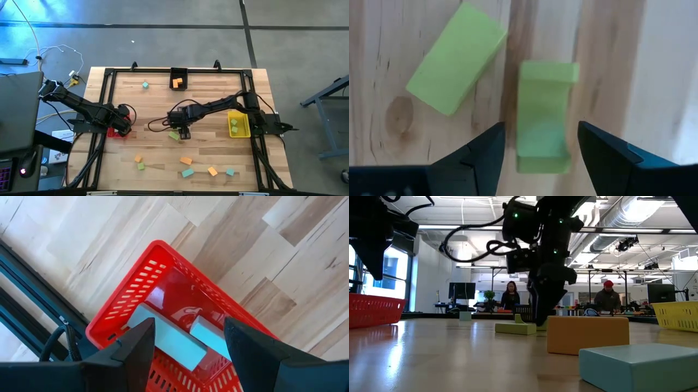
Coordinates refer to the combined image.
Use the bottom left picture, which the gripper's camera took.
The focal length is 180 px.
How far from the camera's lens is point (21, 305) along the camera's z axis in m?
0.239

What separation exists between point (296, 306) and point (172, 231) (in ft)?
0.510

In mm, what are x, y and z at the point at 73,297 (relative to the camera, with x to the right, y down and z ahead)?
(-131, 3, 226)

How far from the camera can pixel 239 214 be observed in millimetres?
181

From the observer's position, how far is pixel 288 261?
0.180m

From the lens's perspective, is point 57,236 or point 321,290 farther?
point 57,236

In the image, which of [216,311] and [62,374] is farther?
[216,311]

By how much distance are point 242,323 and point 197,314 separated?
0.351 ft

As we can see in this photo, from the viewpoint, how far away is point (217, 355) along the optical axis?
8.05 inches

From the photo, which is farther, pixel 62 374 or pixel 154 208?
pixel 154 208

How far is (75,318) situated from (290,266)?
9.82 inches

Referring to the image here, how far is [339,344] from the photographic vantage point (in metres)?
0.183

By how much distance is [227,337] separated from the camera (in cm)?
9.9

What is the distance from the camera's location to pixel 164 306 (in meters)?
0.206

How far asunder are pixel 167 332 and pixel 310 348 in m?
0.155

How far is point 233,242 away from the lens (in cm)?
18.6

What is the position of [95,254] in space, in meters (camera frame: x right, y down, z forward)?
(-0.098, -0.050, 0.213)
